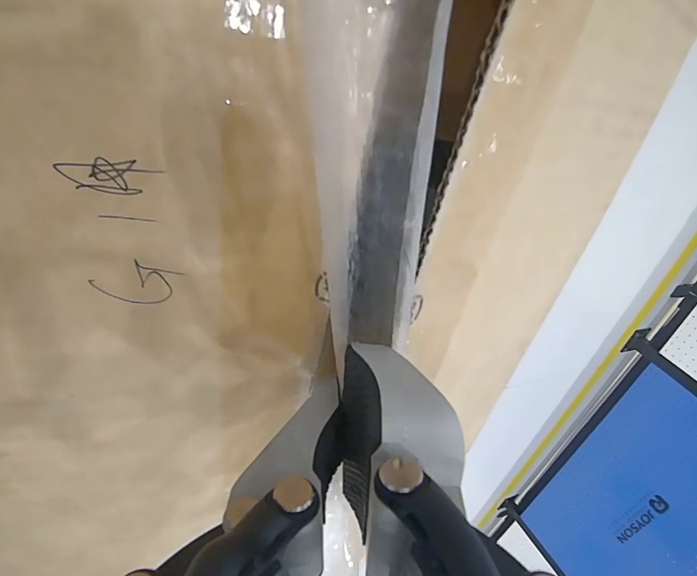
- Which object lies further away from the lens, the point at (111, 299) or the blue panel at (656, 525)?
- the blue panel at (656, 525)
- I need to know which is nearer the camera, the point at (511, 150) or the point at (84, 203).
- the point at (84, 203)
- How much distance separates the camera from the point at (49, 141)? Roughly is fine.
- around 86mm
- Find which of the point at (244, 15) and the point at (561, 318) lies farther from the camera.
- the point at (561, 318)
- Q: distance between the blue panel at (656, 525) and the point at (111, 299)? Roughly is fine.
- around 2673mm
